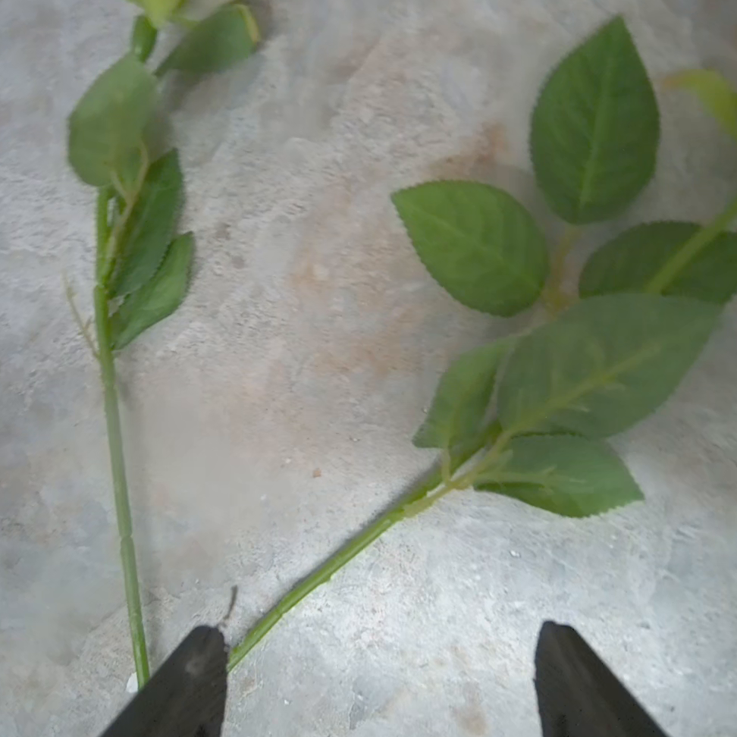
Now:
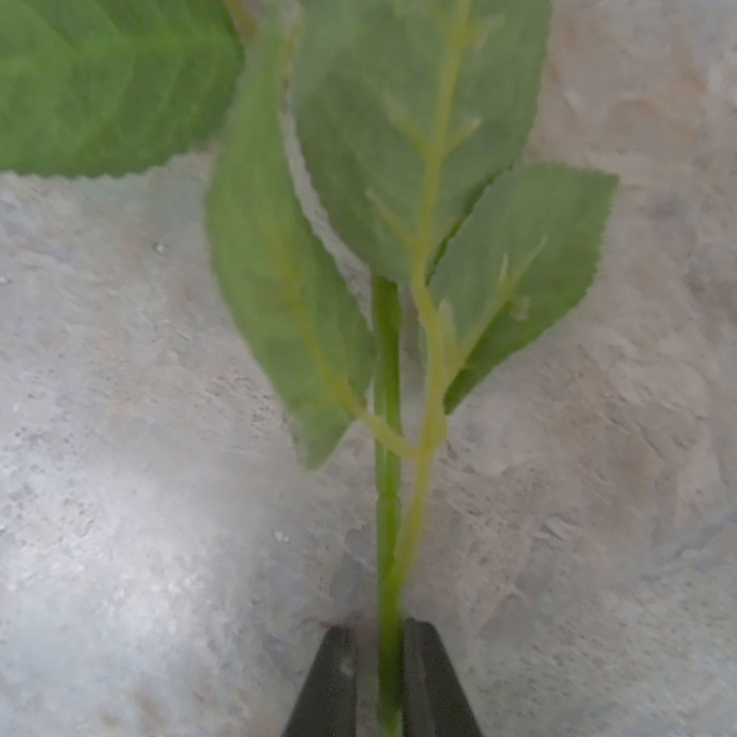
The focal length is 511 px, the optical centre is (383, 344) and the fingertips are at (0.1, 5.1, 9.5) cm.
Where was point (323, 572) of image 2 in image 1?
[542, 572]
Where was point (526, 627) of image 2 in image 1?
[680, 596]
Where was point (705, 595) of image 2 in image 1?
out of view
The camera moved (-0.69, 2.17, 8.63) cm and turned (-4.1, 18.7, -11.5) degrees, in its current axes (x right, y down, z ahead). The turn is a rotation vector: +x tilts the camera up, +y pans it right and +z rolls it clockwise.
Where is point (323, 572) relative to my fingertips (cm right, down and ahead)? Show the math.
Match in image 1: (542, 572)
Lens distortion: small, but non-square pixels can throw off triangulation
Depth by eye ≈ 10.0 cm
Right of the camera ≈ -1.2 cm
Down from the camera ≈ 4.2 cm
Offset = (right, down, depth) - fingertips = (-1.2, 4.2, 10.0) - (0.1, 5.1, 9.5) = (-1.3, -0.9, 0.5) cm
Between the fingers? maybe
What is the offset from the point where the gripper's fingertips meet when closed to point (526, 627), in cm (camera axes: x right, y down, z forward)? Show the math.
Match in image 1: (680, 596)
Lens distortion: small
Corrected for the turn = (680, 596) rotated by (4.1, -18.7, 11.5) degrees = (439, 560)
Shift in x = 439 - 526 = -87 px
Pixels from centre = 439 - 383 = 56 px
Depth = (focal length * move right - pixels from centre * move ahead) / shift = (511 * (-0.69) - 56 * 8.63) / (-87) = (-352.59 - 483.28) / (-87) = -835.87 / (-87) = 9.6 cm
Right of the camera ≈ 2.7 cm
Down from the camera ≈ 5.0 cm
Offset = (right, down, depth) - fingertips = (2.7, 5.0, 9.6) - (0.1, 5.1, 9.5) = (2.6, -0.1, 0.1) cm
Between the fingers? maybe
